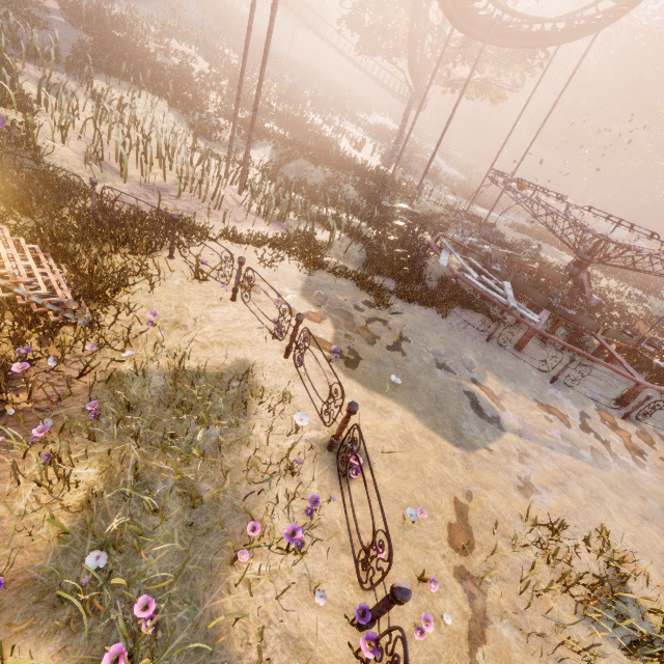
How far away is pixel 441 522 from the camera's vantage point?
14.9 ft

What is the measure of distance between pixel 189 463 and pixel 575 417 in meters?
8.82

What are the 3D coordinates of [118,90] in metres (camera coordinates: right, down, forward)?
(-9.57, -10.83, 14.91)

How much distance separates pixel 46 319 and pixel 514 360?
35.3 ft

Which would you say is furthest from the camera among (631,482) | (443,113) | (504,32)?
(443,113)

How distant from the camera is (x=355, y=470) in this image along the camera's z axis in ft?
14.3

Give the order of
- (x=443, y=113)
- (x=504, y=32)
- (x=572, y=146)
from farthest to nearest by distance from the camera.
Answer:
(x=443, y=113) > (x=572, y=146) > (x=504, y=32)

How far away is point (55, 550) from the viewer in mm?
3166

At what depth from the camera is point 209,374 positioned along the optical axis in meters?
5.32

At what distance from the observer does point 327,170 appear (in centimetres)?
2052

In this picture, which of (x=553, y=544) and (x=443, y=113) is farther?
(x=443, y=113)

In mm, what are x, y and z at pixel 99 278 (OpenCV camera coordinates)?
(-4059, -931, 5785)

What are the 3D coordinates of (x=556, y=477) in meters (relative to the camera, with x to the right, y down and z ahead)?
(4.09, 2.66, 6.05)

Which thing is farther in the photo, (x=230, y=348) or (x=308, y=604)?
(x=230, y=348)

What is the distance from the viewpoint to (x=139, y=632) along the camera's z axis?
8.52 ft

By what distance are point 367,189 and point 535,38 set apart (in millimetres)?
11031

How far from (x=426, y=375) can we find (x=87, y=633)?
6429 mm

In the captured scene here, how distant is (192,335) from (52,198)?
5.57m

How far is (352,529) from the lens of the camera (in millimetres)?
3992

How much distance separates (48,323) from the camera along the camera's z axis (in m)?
5.05

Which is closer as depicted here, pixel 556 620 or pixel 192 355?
pixel 556 620

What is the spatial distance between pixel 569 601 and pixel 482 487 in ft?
5.11

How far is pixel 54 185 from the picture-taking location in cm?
835
